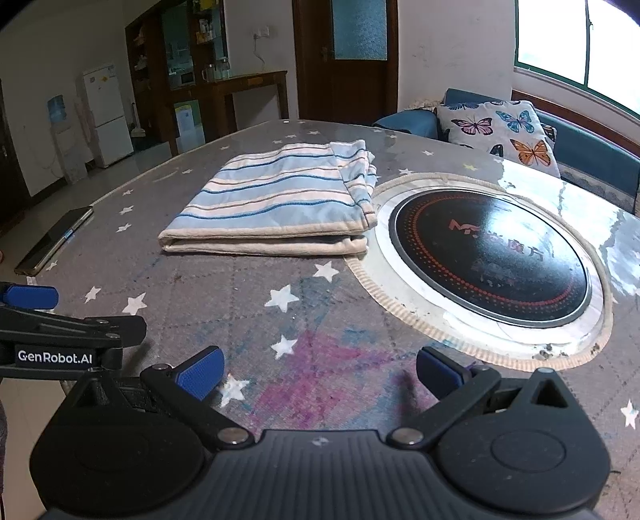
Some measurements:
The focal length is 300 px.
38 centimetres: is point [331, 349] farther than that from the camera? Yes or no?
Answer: no
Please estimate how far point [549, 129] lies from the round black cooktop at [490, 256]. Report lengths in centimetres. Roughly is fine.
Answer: 166 centimetres
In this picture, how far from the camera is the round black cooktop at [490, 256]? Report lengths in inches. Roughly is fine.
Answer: 10 inches
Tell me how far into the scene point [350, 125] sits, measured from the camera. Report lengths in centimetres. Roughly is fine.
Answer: 62 centimetres
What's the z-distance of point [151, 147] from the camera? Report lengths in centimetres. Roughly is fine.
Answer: 348 centimetres
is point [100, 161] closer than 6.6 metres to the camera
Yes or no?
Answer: yes
